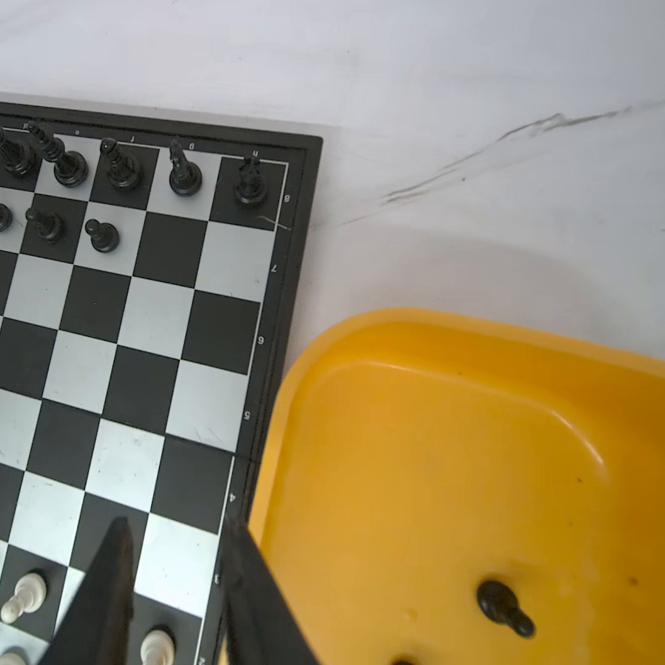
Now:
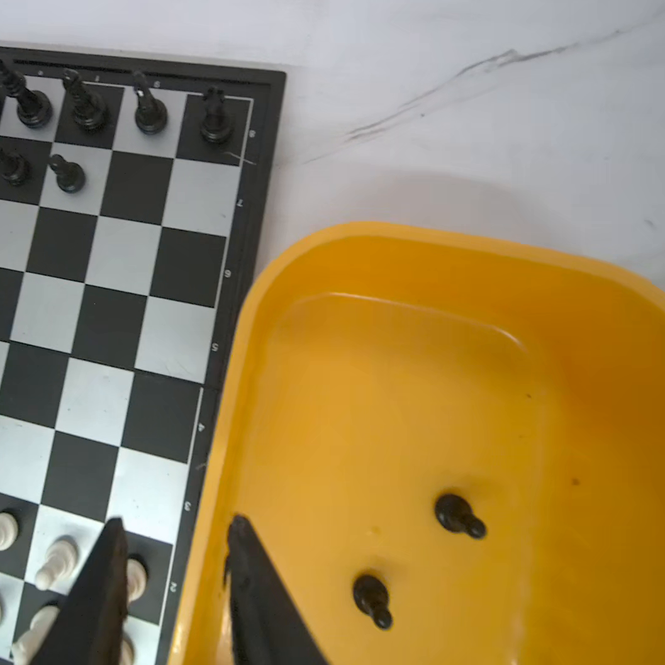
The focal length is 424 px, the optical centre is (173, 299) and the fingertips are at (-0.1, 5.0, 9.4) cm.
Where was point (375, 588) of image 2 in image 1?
out of view
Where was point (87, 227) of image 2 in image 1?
[120, 287]
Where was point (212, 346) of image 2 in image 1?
[245, 414]
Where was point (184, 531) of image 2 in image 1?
[213, 605]
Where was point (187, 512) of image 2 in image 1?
[217, 585]
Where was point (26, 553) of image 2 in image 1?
[53, 616]
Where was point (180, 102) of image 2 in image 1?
[215, 164]
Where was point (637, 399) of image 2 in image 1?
out of view
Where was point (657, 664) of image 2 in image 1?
out of view
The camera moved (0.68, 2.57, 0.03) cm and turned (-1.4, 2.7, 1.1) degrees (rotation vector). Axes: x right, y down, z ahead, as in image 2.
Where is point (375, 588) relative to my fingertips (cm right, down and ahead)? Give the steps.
Same point in image 1: out of view, so can't triangulate
Estimated depth ~ 19.6 cm
Right of the camera ~ 9.4 cm
Down from the camera ~ 12.6 cm
Offset = (right, down, depth) - fingertips = (9.4, 12.6, 19.6) - (-0.1, 5.0, 9.4) = (9.5, 7.6, 10.2) cm
Is that point where the fingertips would close? no
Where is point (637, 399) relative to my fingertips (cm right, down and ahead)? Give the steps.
Same point in image 1: out of view, so can't triangulate
Estimated depth ~ 16.2 cm
Right of the camera ~ 17.8 cm
Down from the camera ~ 3.6 cm
Offset = (right, down, depth) - fingertips = (17.8, 3.6, 16.2) - (-0.1, 5.0, 9.4) = (17.9, -1.4, 6.8) cm
Is that point where the fingertips would close? no
